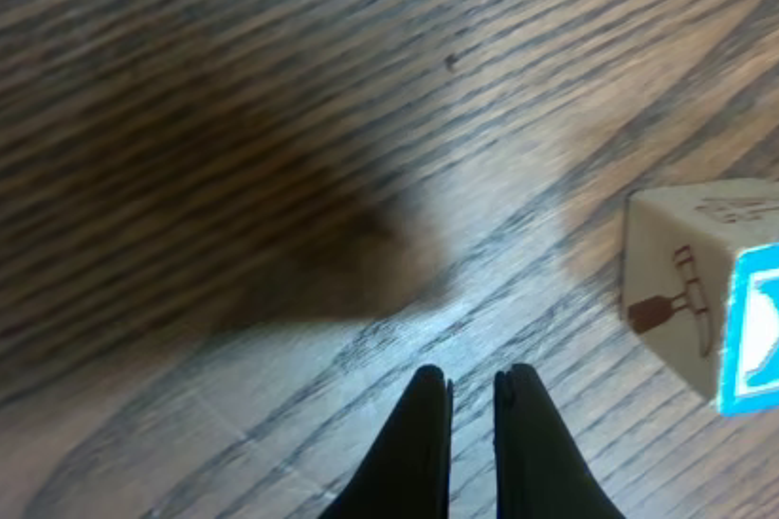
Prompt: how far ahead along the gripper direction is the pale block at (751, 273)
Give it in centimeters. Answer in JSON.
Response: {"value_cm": 0.6}

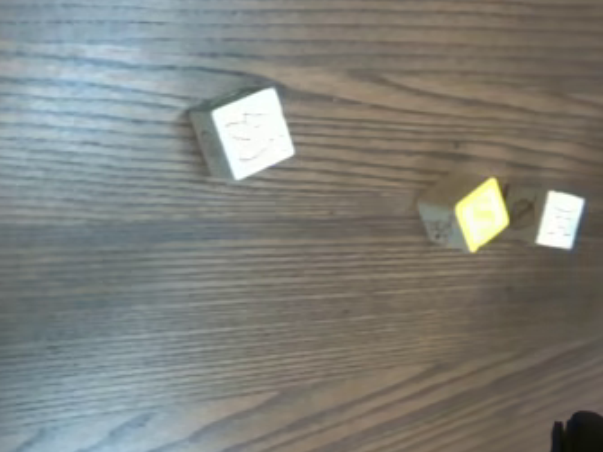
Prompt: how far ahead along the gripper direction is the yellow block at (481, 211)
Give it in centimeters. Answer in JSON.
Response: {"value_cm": 20.4}

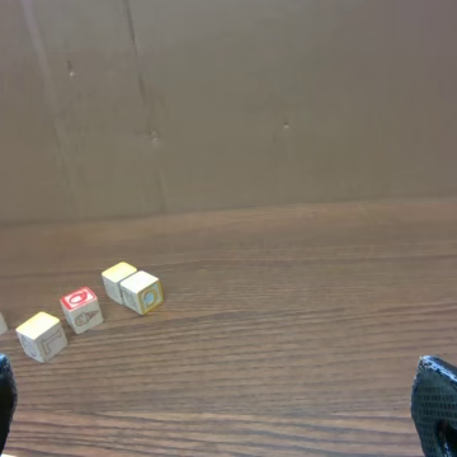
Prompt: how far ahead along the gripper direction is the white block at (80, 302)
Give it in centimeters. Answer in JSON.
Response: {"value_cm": 26.6}

